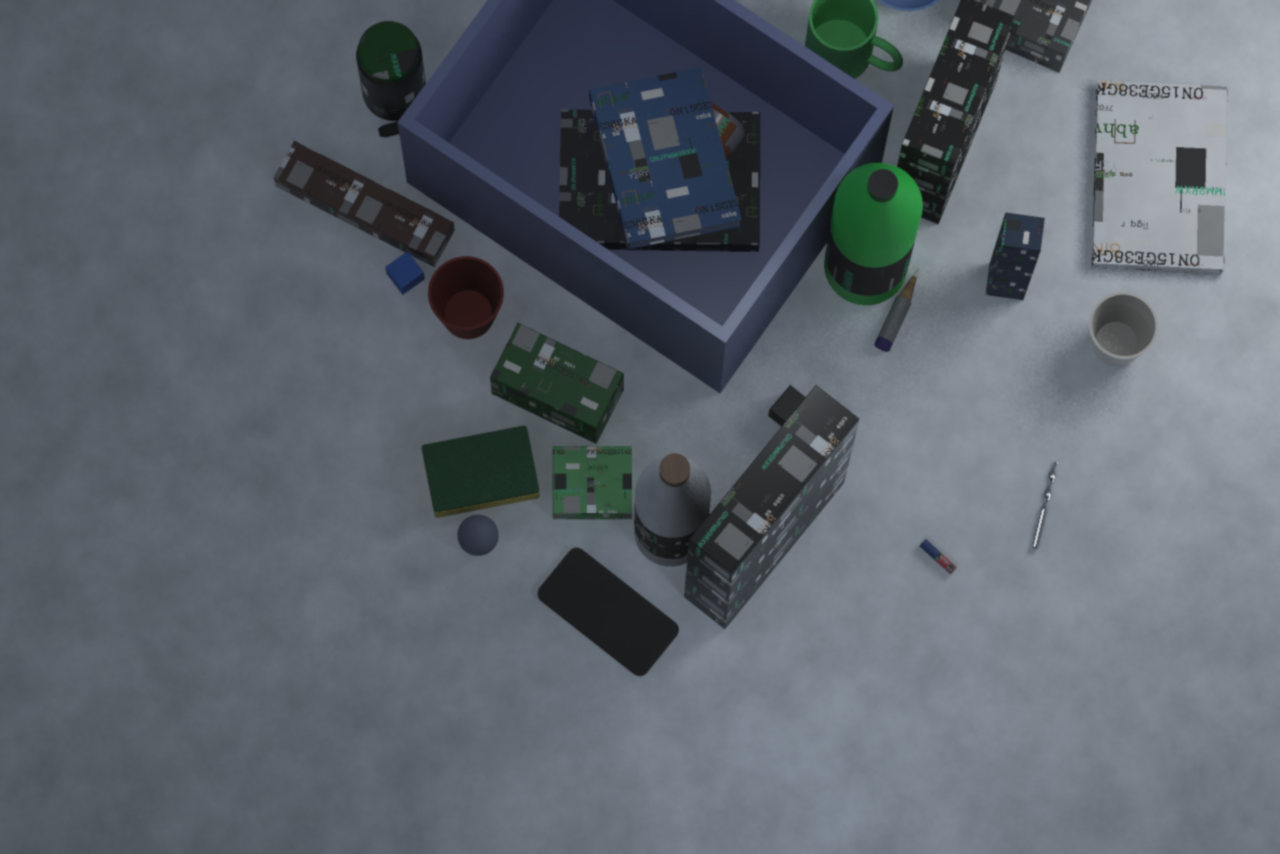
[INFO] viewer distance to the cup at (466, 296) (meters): 4.9
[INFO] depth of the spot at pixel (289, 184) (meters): 4.8
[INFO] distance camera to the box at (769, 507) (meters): 4.5
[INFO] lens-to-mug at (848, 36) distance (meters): 4.9
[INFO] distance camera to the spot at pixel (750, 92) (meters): 4.9
